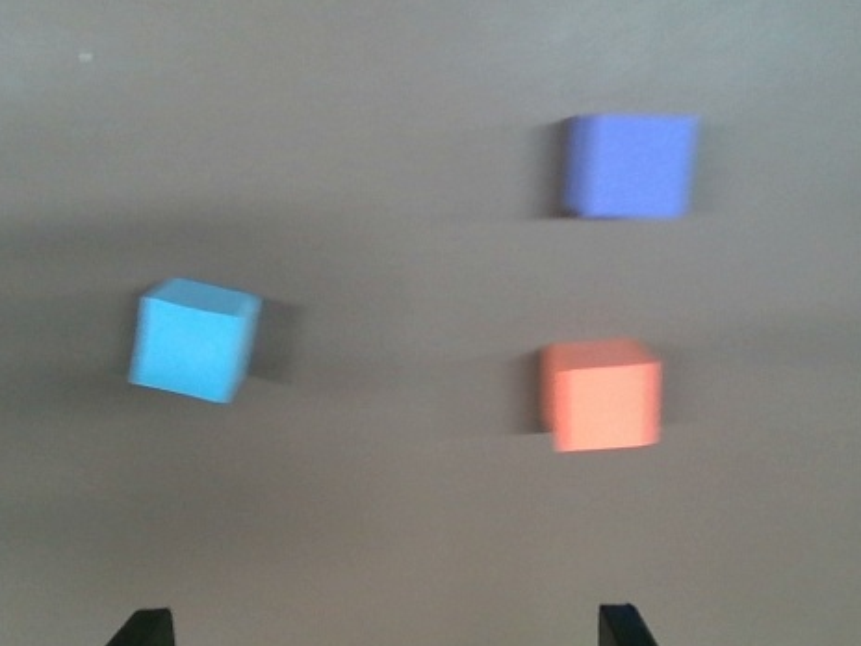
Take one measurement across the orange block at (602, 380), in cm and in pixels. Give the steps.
Real span: about 7.7 cm
Edge pixels: (602, 340), (602, 448)
Span in the image = 448 - 340 = 108 px
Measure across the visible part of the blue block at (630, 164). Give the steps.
Real span: about 6.0 cm
Edge pixels: (630, 116), (630, 218)
Span in the image = 218 - 116 = 102 px
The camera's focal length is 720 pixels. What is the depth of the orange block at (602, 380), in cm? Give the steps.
Depth = focal length * real span / span in the image = 720 * 7.7 / 108 = 51.3 cm
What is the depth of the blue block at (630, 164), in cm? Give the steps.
Depth = focal length * real span / span in the image = 720 * 6.0 / 102 = 42.4 cm
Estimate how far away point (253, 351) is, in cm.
52.4
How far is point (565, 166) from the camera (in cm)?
48.5
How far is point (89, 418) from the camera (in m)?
0.537
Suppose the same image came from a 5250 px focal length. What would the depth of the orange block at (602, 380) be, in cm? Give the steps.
Depth = focal length * real span / span in the image = 5250 * 7.7 / 108 = 374.3 cm
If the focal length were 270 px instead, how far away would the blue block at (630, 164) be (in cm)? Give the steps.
Depth = focal length * real span / span in the image = 270 * 6.0 / 102 = 15.9 cm
